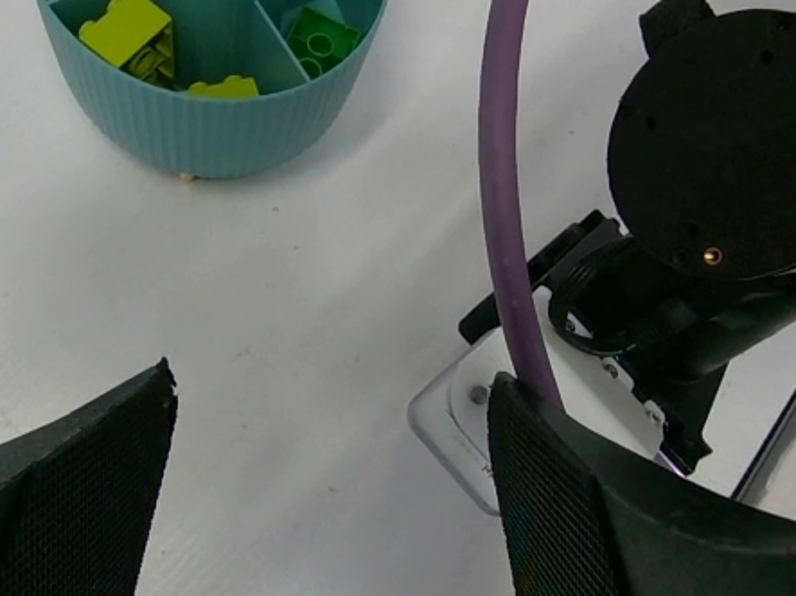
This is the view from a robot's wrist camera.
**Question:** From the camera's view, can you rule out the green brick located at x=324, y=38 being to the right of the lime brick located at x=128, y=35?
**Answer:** no

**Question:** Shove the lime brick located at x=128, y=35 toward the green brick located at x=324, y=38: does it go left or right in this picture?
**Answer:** right

